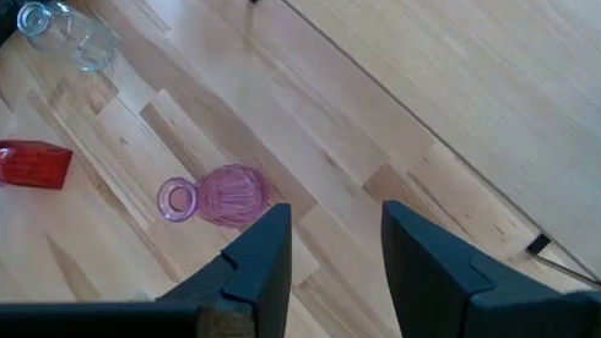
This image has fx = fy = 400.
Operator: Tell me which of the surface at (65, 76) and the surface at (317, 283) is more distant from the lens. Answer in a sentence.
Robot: Between the surface at (65, 76) and the surface at (317, 283), the more distant from the lens is the surface at (65, 76).
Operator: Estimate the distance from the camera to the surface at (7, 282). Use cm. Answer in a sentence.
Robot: From the look of it, the surface at (7, 282) is 50.8 centimeters from the camera.
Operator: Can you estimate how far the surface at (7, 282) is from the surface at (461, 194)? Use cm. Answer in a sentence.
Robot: distance from the surface at (461, 194) to the surface at (7, 282) is roughly 55.9 centimeters
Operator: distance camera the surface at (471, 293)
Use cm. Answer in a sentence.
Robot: Seen from the camera, the surface at (471, 293) lies at a depth of 6.1 centimeters.
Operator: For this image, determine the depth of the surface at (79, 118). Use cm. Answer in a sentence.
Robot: In camera coordinates, the surface at (79, 118) has a depth of 49.9 centimeters.
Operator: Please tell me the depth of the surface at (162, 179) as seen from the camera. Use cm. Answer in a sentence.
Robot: The distance from the camera to the surface at (162, 179) is 47.2 centimeters.
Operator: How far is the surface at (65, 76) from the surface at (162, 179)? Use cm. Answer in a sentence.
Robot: In the real scene, the surface at (65, 76) and the surface at (162, 179) are separated by 19.6 centimeters, point to point.
